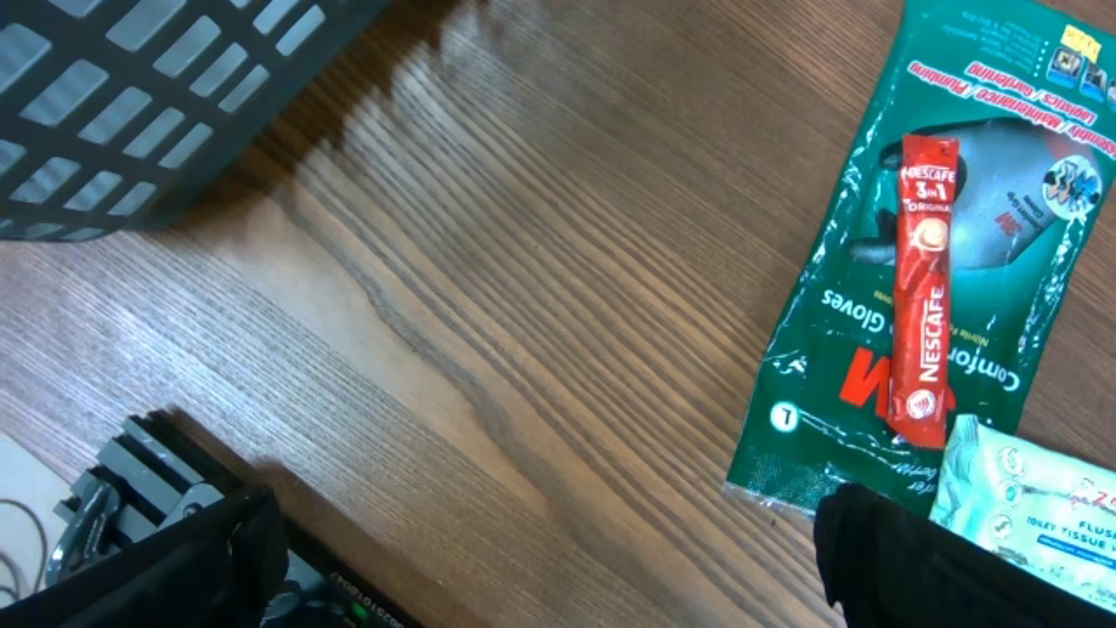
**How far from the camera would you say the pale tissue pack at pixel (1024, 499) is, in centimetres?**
26.5 cm

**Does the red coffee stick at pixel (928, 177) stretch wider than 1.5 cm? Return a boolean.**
True

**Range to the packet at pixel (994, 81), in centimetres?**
28.6 cm

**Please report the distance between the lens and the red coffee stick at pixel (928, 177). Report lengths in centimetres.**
28.1 cm

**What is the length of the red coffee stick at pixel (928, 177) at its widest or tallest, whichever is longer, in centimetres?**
15.4 cm

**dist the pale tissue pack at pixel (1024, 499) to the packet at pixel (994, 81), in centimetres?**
20.8 cm

